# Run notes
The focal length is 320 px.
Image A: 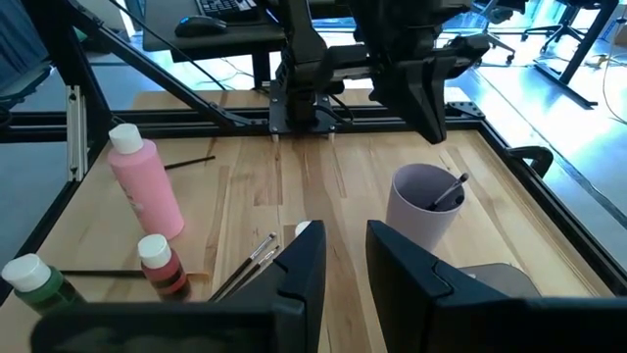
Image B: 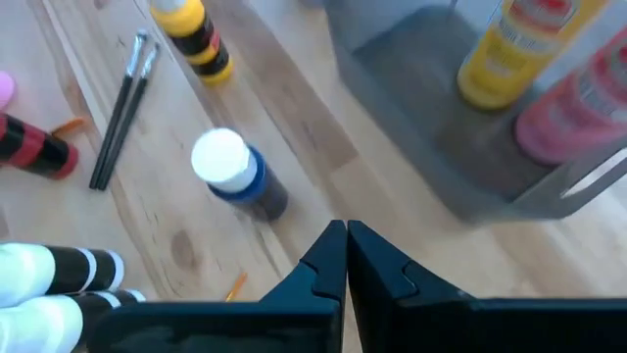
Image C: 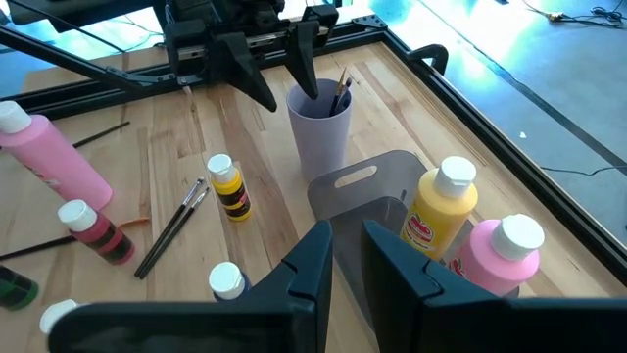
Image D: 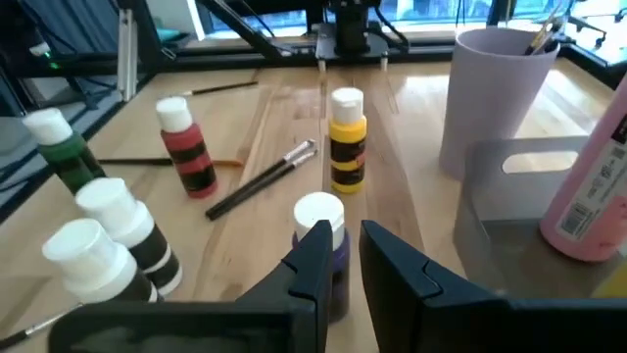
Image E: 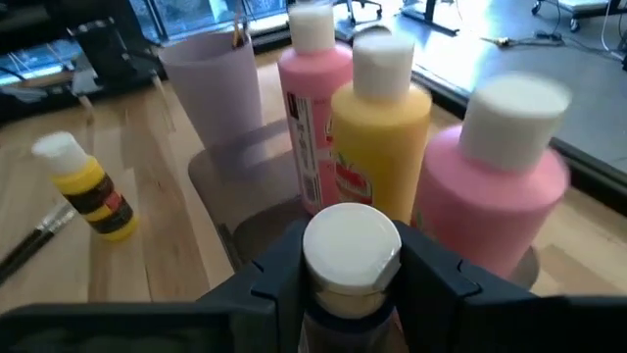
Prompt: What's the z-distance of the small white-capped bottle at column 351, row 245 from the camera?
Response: 7.8cm

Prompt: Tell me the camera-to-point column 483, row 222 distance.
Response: 10.6cm

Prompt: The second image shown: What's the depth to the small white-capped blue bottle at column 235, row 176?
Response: 14.8cm

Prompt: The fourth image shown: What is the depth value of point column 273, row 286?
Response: 6.1cm

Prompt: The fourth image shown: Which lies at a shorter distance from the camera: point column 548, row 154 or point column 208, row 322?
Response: Point column 208, row 322

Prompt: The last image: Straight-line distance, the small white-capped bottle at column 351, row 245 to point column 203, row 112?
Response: 22.5cm

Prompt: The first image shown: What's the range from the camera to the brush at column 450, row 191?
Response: 34.1cm

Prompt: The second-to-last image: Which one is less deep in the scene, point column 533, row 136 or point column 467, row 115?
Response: Point column 467, row 115

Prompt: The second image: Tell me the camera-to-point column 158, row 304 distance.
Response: 3.5cm

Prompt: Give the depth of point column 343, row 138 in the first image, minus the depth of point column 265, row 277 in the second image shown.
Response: 37.9cm

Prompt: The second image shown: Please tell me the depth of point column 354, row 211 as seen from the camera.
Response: 23.5cm

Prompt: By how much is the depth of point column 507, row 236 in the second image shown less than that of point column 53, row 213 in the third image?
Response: 20.4cm

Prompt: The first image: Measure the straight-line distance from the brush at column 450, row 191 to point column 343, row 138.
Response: 29.4cm

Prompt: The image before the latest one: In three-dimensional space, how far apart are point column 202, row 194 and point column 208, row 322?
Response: 30.1cm

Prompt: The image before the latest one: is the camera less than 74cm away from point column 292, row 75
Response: Yep

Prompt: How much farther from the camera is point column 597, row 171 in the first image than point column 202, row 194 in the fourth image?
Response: 161.6cm

